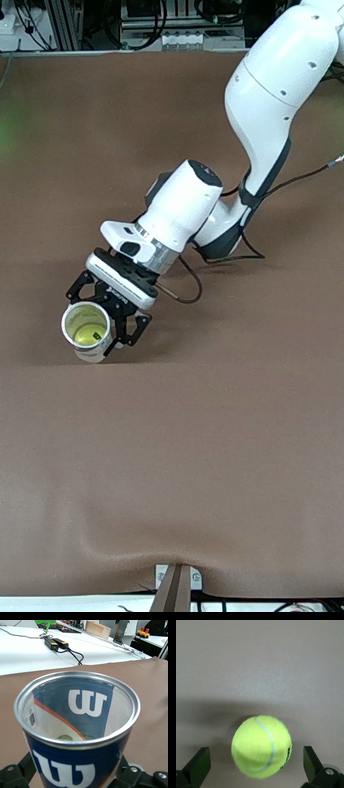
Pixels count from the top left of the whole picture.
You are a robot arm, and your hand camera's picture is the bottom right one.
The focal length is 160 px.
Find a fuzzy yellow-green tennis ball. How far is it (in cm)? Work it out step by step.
Location: (261, 746)
Edge pixels: (242, 772), (280, 721)
Size in the image = √((280 − 242)² + (772 − 721)²) = 64 px
Actual size ≈ 6.6 cm
Depth = focal length × actual size / size in the image = 160 × 6.6 / 64 = 16.5 cm
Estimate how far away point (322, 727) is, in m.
0.22
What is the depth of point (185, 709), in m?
0.20
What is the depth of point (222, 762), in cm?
20.6
